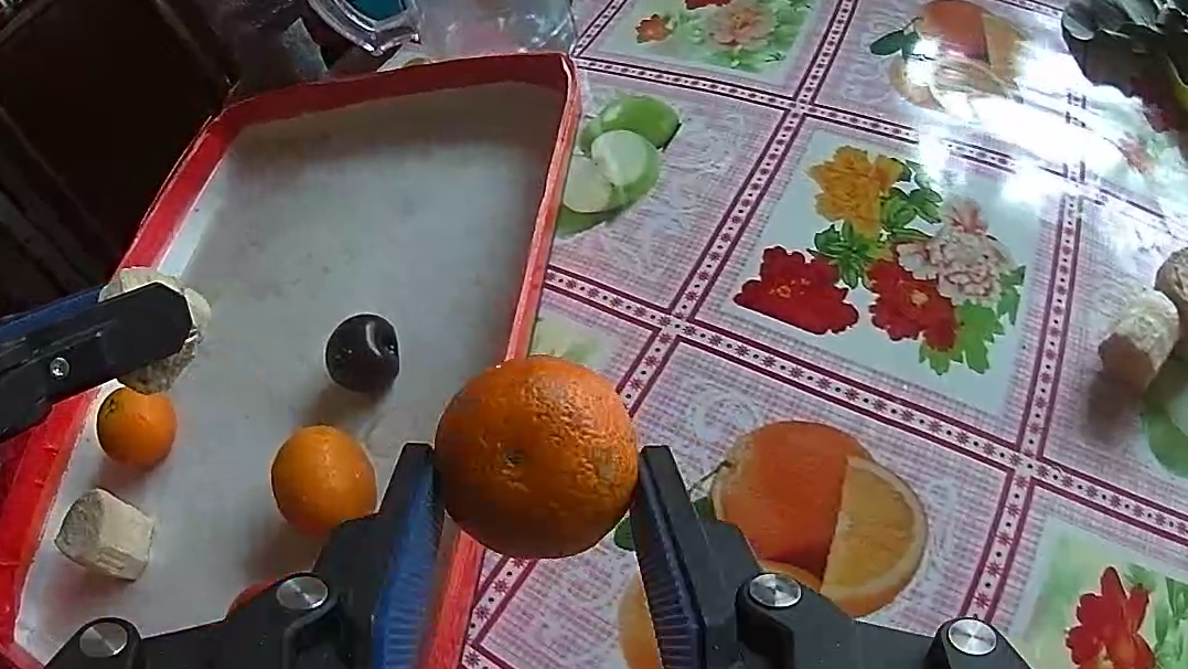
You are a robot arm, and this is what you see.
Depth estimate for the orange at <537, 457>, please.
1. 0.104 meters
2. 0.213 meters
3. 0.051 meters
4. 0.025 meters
1
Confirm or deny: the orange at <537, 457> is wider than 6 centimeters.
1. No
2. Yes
1
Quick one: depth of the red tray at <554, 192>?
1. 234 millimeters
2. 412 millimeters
1
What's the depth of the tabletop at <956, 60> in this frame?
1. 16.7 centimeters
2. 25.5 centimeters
2
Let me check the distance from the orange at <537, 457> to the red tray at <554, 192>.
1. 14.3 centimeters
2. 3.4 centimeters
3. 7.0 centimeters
1
